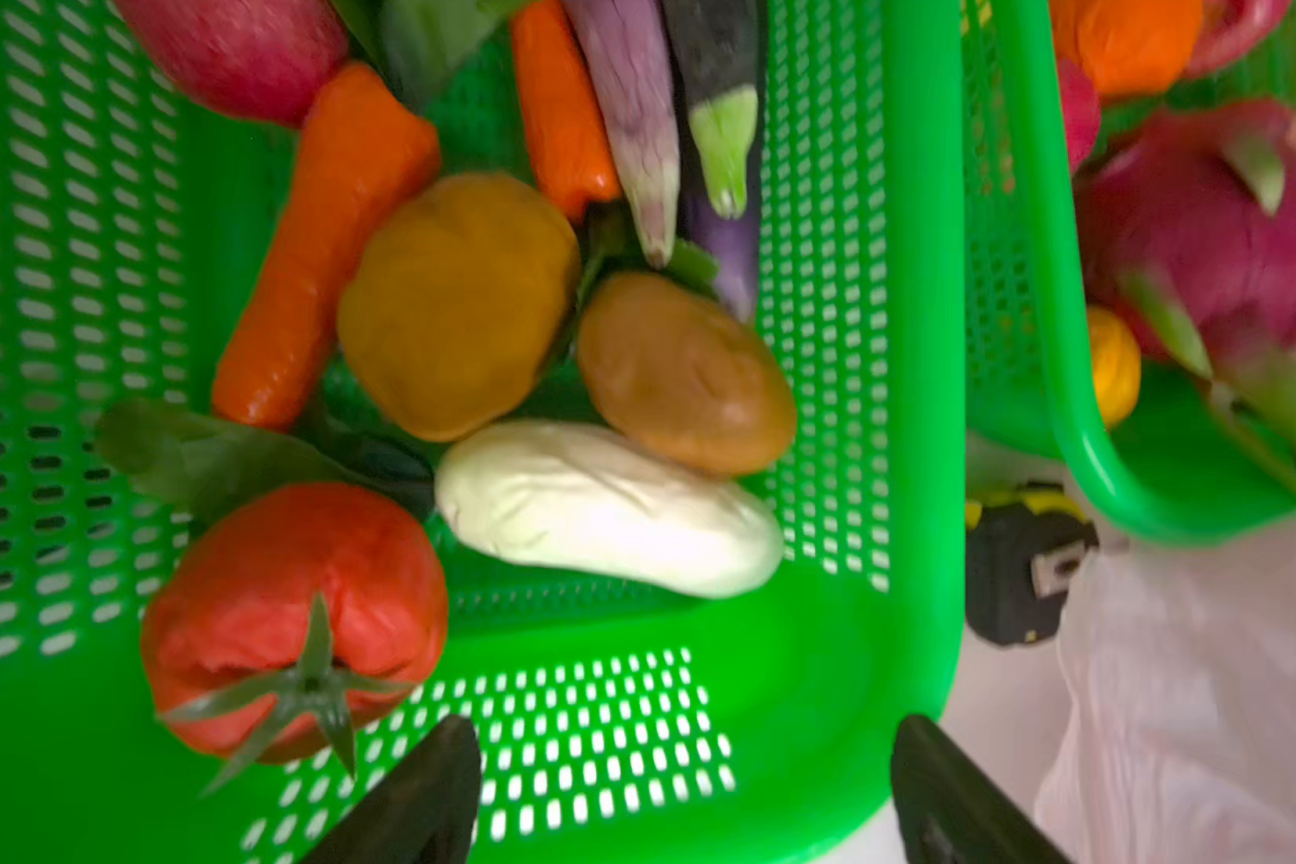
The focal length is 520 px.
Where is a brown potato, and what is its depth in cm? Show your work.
Position in the image: (687, 383)
Endpoints: (584, 315), (790, 444)
Size in pixels = √((790 − 584)² + (444 − 315)²) = 243 px
True size ≈ 8.2 cm
Distance = focal length × true size / size in pixels = 520 × 8.2 / 243 = 17.5 cm
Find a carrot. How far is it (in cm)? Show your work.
Position in the image: (369, 151)
Endpoints: (219, 414), (396, 100)
Size in pixels = √((396 − 219)² + (414 − 100)²) = 360 px
True size ≈ 11.1 cm
Distance = focal length × true size / size in pixels = 520 × 11.1 / 360 = 16.0 cm
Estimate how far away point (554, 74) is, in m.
0.18
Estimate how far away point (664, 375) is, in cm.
17.3
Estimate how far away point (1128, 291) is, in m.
0.22
